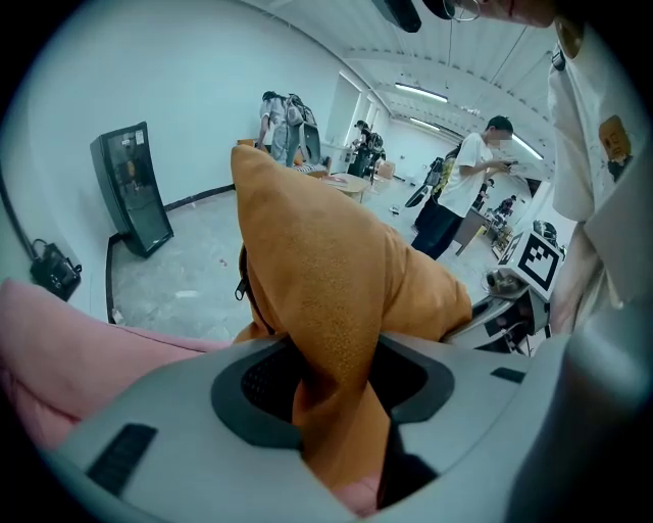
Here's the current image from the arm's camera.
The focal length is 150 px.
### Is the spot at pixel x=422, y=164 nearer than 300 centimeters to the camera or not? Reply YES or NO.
NO.

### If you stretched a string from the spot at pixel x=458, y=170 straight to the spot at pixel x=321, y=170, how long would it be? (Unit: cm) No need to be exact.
approx 228 centimeters

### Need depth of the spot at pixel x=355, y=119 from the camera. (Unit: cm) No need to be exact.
Around 337 centimeters.

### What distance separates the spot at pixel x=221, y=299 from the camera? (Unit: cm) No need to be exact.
Estimated at 88 centimeters.

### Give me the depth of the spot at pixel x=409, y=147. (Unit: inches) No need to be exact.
Somewhere near 182 inches.

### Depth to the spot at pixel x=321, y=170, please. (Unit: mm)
2588 millimeters.

